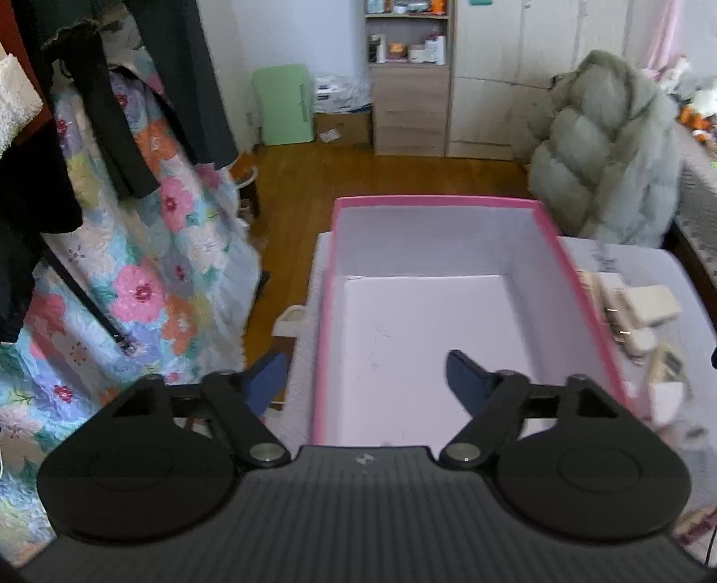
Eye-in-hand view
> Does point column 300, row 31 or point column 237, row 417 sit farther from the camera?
point column 300, row 31
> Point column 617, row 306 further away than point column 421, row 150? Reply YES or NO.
NO.
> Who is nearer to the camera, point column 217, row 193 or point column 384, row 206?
point column 384, row 206
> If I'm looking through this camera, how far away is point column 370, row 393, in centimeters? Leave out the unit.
28.9
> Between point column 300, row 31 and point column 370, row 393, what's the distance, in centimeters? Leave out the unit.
222.9
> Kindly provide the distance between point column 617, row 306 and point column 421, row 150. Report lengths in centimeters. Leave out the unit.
189.3
